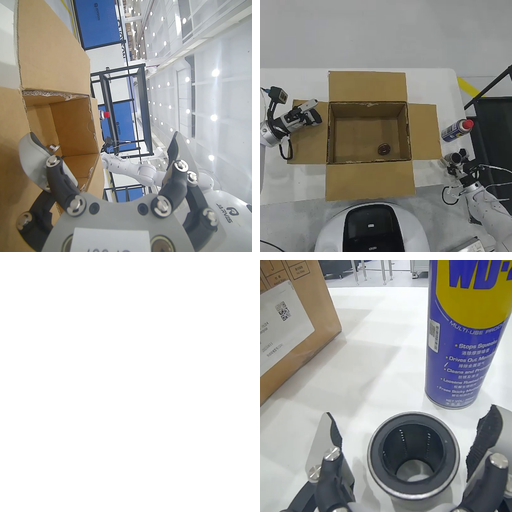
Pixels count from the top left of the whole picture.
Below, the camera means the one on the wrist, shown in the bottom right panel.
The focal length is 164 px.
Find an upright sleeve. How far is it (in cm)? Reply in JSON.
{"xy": [413, 457], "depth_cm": 15.4}
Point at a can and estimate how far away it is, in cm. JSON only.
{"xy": [468, 336], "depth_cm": 11.8}
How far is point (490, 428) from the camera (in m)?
0.090
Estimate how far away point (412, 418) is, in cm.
11.9
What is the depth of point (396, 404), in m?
0.202
